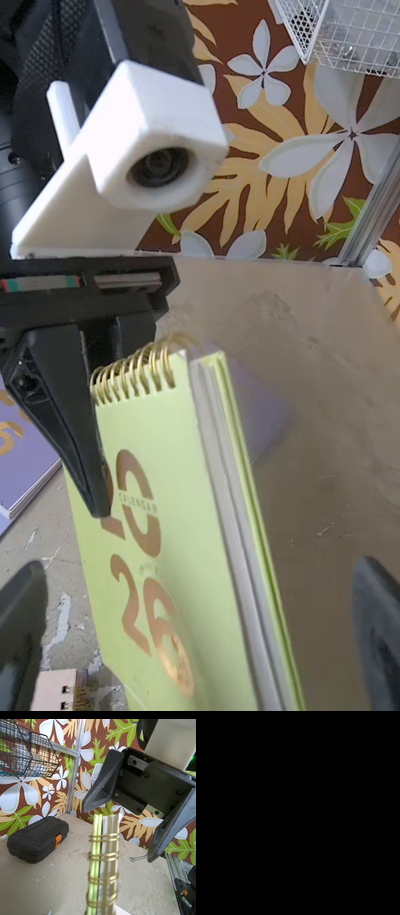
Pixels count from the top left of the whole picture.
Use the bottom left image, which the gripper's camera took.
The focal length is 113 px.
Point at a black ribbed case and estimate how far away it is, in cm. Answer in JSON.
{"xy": [37, 839], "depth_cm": 40.4}
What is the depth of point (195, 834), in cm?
59.2
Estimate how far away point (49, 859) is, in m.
0.425
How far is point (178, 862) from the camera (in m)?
0.613
